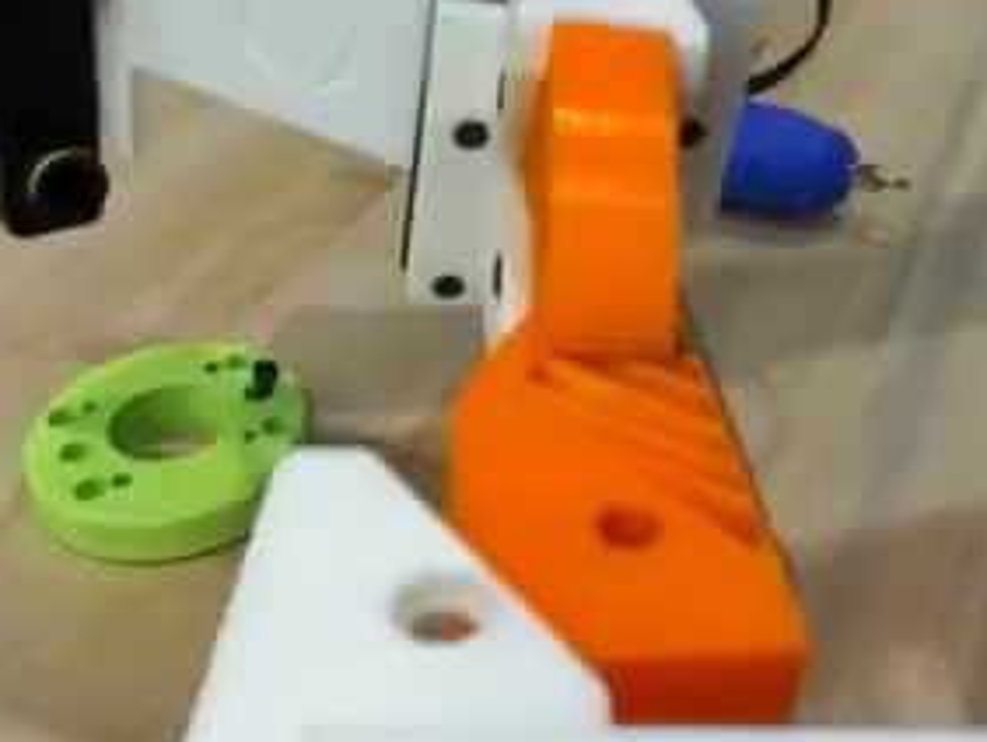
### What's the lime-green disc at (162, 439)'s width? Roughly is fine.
About 8 cm across.

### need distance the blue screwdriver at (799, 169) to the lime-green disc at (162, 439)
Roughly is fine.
Looks like 26 cm.

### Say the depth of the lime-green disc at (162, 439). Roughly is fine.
Its depth is about 42 cm.

